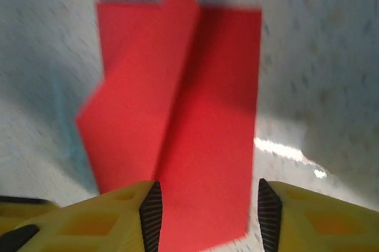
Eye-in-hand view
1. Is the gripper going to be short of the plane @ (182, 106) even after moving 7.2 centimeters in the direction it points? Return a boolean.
False
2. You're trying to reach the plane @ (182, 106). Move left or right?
Left.
